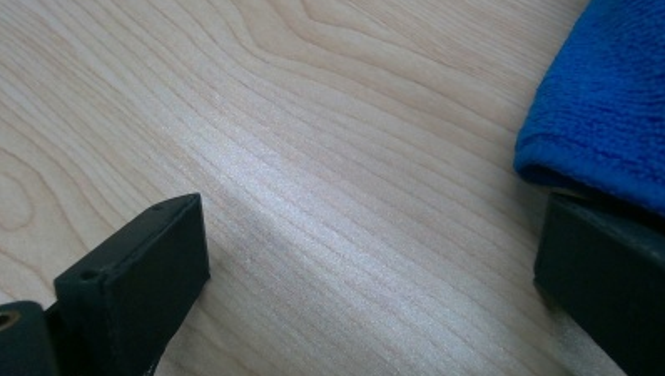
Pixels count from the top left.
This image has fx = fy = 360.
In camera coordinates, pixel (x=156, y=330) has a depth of 6.8 centimeters.
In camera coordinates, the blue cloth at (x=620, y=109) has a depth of 7.4 centimeters.
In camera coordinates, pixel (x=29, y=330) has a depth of 5.1 centimeters.
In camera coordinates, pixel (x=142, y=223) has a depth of 7.2 centimeters.
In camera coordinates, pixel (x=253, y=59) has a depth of 13.4 centimeters.
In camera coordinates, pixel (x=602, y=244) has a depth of 6.5 centimeters.
